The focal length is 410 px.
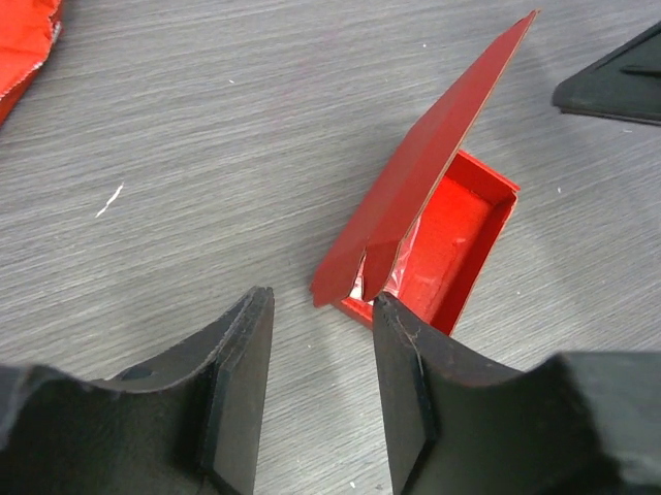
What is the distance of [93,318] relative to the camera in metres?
0.220

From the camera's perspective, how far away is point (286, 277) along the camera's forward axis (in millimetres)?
245

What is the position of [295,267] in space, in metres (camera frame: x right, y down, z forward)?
(-0.022, 0.011, 0.248)

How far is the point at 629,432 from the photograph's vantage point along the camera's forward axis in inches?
1.20

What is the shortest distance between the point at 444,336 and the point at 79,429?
0.254 ft

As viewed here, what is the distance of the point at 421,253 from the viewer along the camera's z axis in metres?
0.263

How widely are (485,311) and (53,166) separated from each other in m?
0.282

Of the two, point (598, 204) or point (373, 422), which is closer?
point (373, 422)

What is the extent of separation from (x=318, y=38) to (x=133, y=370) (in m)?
0.289

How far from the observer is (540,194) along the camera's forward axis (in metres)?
0.297

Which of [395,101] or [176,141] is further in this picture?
[395,101]

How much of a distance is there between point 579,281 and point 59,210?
0.338 meters

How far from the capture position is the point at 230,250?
0.244m

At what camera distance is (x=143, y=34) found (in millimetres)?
274

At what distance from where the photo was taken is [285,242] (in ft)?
0.825

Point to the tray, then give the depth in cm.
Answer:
(470, 232), 27.3 cm

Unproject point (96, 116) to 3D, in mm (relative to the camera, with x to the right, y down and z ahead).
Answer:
(-147, -84, 252)

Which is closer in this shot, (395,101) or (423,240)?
(423,240)
